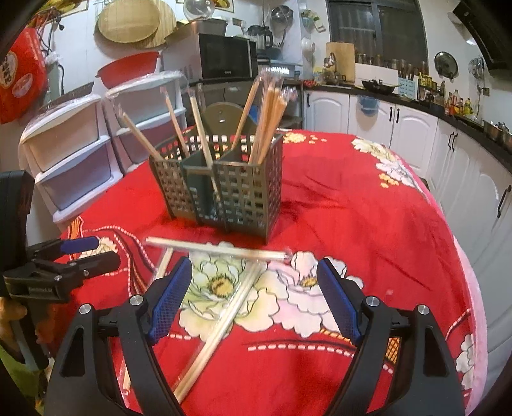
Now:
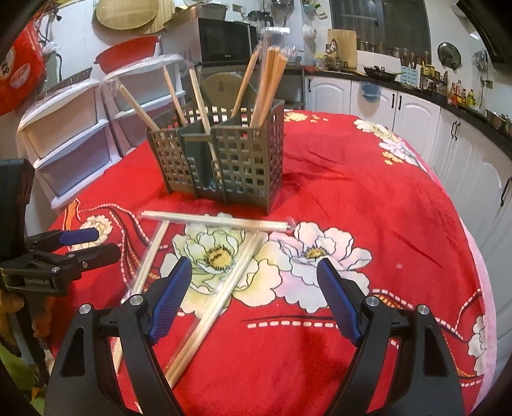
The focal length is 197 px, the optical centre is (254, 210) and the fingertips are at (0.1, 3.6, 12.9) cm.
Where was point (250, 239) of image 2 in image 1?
[250, 268]
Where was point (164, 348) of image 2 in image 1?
[172, 368]
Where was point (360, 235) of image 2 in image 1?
[353, 263]
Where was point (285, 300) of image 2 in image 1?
[282, 325]
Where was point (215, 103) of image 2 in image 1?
[215, 132]
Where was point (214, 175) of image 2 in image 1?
[216, 204]
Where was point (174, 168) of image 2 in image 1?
[177, 196]
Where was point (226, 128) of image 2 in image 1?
[227, 164]
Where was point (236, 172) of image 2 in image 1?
[236, 204]
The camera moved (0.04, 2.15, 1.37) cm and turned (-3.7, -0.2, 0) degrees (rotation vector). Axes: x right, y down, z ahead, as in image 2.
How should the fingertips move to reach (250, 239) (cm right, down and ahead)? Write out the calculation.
Same point in image 1: (250, 268)
Lens distortion: too large to triangulate
Estimated depth ≈ 21.0 cm
Right of the camera = (x − centre x) × depth ÷ focal length = (250 − 254) × 21.0 ÷ 197 = -0.4 cm
Down from the camera = (y − centre y) × depth ÷ focal length = (239 − 210) × 21.0 ÷ 197 = 3.1 cm
Offset = (right, down, depth) − fingertips = (-0.4, 3.1, 21.0) − (0.1, 3.6, 12.9) = (-0.5, -0.5, 8.1) cm
Between the fingers? no
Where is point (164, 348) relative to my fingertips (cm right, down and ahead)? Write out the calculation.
Same point in image 1: (172, 368)
Lens distortion: too large to triangulate
Estimated depth ≈ 12.0 cm
Right of the camera ≈ -7.4 cm
Down from the camera ≈ 11.4 cm
Offset = (right, down, depth) − fingertips = (-7.4, 11.4, 12.0) − (0.1, 3.6, 12.9) = (-7.5, 7.8, -0.9) cm
Between the fingers? no
